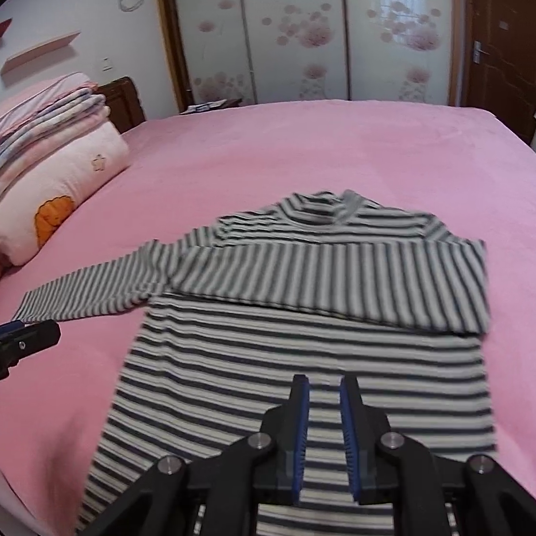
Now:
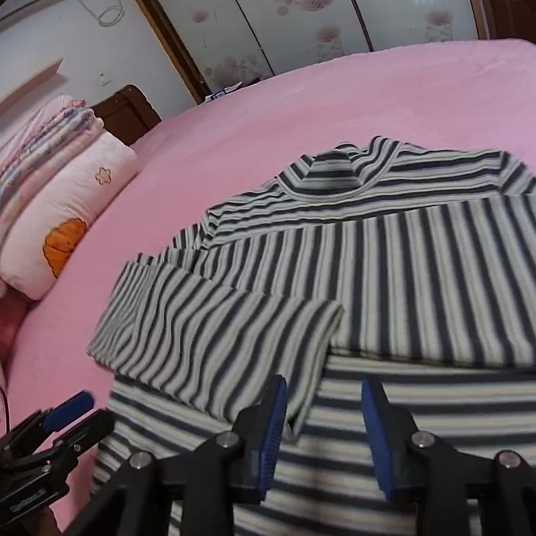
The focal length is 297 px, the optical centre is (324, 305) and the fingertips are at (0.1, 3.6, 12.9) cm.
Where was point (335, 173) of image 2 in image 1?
[320, 212]
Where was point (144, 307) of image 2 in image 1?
[164, 281]
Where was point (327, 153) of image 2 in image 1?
[316, 197]
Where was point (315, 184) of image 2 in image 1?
[305, 216]
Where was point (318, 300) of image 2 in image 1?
[305, 289]
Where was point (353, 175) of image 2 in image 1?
[331, 215]
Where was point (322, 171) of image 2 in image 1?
[311, 209]
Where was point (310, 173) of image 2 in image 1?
[303, 209]
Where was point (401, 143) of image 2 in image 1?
[365, 199]
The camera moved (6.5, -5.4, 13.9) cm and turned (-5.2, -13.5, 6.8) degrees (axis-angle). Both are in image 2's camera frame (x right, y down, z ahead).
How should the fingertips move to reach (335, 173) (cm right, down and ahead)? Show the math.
Match in image 1: (320, 212)
Lens distortion: small
Corrected for the turn = (320, 212) rotated by (5.2, 13.5, -6.8) degrees = (379, 176)
Parallax in x = 379 − 335 = 44 px
Pixels from centre = 379 − 324 = 55 px
Depth = (focal length × move right − pixels from centre × move ahead) / parallax = (297 × 6.5 − 55 × 13.9) / 44 = (1930.5 − 764.5) / 44 = 1166 / 44 = 26.5 cm
Right of the camera ≈ 1.1 cm
Down from the camera ≈ -12.7 cm
From the fingertips = (right, down, depth) − fingertips = (1.1, -12.7, 26.5) − (0.1, 3.6, 12.9) = (1.0, -16.3, 13.6) cm
Between the fingers? no
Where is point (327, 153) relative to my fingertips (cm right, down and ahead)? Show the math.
Match in image 1: (316, 197)
Lens distortion: large, but it mostly cancels out here
Corrected for the turn = (316, 197) rotated by (5.2, 13.5, -6.8) degrees = (373, 161)
Parallax in x = 373 − 327 = 46 px
Pixels from centre = 373 − 324 = 49 px
Depth = (focal length × move right − pixels from centre × move ahead) / parallax = (297 × 6.5 − 49 × 13.9) / 46 = (1930.5 − 681.1) / 46 = 1249.4 / 46 = 27.2 cm
Right of the camera ≈ 0.4 cm
Down from the camera ≈ -15.4 cm
From the fingertips = (right, down, depth) − fingertips = (0.4, -15.4, 27.2) − (0.1, 3.6, 12.9) = (0.3, -19.0, 14.3) cm
Between the fingers? no
